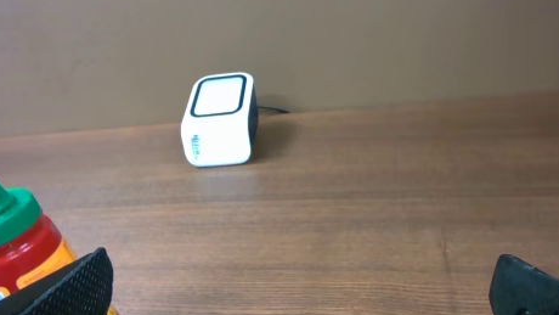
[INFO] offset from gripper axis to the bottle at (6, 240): 14.4 cm left / 5.7 cm down.
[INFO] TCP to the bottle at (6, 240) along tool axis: 7.8 cm.
